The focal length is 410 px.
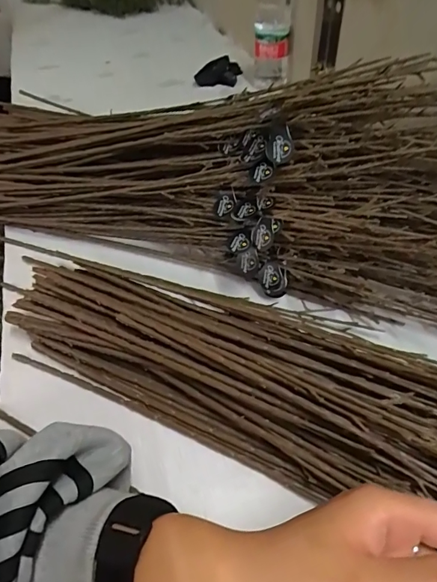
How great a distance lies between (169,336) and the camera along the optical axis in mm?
350

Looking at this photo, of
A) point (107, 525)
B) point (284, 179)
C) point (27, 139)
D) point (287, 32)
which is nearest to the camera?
point (107, 525)

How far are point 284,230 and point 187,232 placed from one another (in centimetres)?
10.7

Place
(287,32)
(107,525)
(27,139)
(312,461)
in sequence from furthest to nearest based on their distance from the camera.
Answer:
1. (287,32)
2. (27,139)
3. (312,461)
4. (107,525)

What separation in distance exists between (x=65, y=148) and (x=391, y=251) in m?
0.393

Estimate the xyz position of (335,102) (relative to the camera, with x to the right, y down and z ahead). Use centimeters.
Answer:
(10.2, -16.4, 35.5)

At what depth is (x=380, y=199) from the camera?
362 millimetres

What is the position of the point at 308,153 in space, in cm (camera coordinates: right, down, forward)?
(8.1, -12.3, 36.6)

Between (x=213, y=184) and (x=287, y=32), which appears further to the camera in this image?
(x=287, y=32)

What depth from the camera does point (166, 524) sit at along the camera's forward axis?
0.730ft

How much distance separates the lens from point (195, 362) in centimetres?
33.5

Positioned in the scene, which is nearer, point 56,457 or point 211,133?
point 56,457

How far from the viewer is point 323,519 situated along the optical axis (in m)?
0.195

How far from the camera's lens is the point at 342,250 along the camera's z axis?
0.382 m

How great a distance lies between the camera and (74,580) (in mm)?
211

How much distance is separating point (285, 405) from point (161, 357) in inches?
4.36

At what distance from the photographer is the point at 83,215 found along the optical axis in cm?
49.2

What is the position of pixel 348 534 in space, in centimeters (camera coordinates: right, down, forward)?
(5.9, 11.1, 18.3)

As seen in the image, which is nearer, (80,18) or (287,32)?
(287,32)

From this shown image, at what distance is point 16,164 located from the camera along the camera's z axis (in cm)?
51.2

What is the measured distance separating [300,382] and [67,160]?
0.377m

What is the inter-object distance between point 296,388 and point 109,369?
17.3cm

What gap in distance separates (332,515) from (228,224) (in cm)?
28.6
